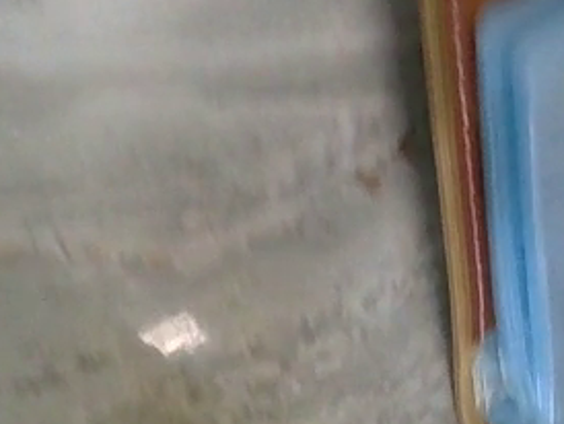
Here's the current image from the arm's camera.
1. Measured from the camera, is pixel (13, 56) farther than pixel (507, 408)? Answer in JSON.
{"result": false}
2. How far is pixel (163, 332) from where the picture was taken? Report lengths in mm. Answer in JSON.
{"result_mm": 84}
3. What's the straight distance from pixel (13, 56) over to pixel (163, 332)? Report lengths in mm. Answer in JSON.
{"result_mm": 31}
